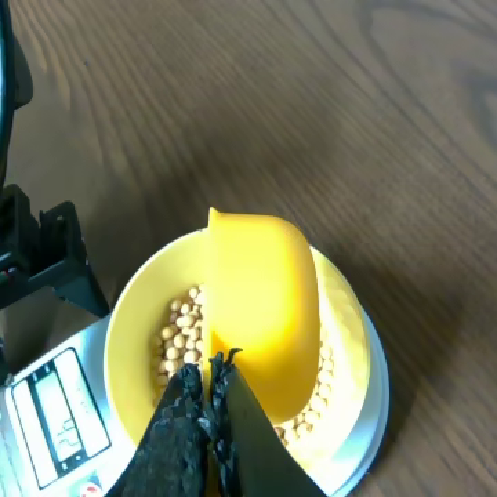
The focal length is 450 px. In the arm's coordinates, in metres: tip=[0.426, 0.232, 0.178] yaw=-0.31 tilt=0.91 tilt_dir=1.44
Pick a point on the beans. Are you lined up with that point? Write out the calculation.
Beans: pixel (185, 332)
Where the gripper would land, going straight down: (266, 447)
Offset right in the image ≈ -0.034 m
Offset up in the image ≈ 0.055 m
Image right, in the arm's axes = (cos(yaw), sin(yaw)) = (cos(-0.31), sin(-0.31)) = (0.952, -0.305)
Image up, in the arm's axes = (-sin(yaw), cos(yaw)) = (0.305, 0.952)
Move = offset right × image right + offset up × image up = -0.034 × (0.952, -0.305) + 0.055 × (0.305, 0.952) = (-0.016, 0.063) m
Goal = tip + move = (0.426, 0.232) + (-0.016, 0.063) = (0.410, 0.295) m
Length of the move = √((-0.016)² + 0.063²) = 0.065 m
Lined up (within 0.02 m)? 0.065 ≥ 0.02, so no
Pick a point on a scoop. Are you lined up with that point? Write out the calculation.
Scoop: pixel (264, 304)
Where the gripper would land, going straight down: (266, 447)
Offset right in the image ≈ 0.016 m
Offset up in the image ≈ 0.024 m
Image right, in the arm's axes = (cos(yaw), sin(yaw)) = (cos(-0.31), sin(-0.31)) = (0.952, -0.305)
Image up, in the arm's axes = (-sin(yaw), cos(yaw)) = (0.305, 0.952)
Move = offset right × image right + offset up × image up = 0.016 × (0.952, -0.305) + 0.024 × (0.305, 0.952) = (0.023, 0.018) m
Goal = tip + move = (0.426, 0.232) + (0.023, 0.018) = (0.449, 0.250) m
Length of the move = √(0.023² + 0.018²) = 0.029 m
Lined up (within 0.02 m)? 0.029 ≥ 0.02, so no
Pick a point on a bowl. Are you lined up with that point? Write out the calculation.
Bowl: pixel (130, 325)
Where the gripper would land, going straight down: (266, 447)
Offset right in the image ≈ -0.058 m
Offset up in the image ≈ 0.054 m
Image right, in the arm's axes = (cos(yaw), sin(yaw)) = (cos(-0.31), sin(-0.31)) = (0.952, -0.305)
Image up, in the arm's axes = (-sin(yaw), cos(yaw)) = (0.305, 0.952)
Move = offset right × image right + offset up × image up = -0.058 × (0.952, -0.305) + 0.054 × (0.305, 0.952) = (-0.039, 0.069) m
Goal = tip + move = (0.426, 0.232) + (-0.039, 0.069) = (0.387, 0.301) m
Length of the move = √((-0.039)² + 0.069²) = 0.079 m
Lined up (within 0.02 m)? 0.079 ≥ 0.02, so no
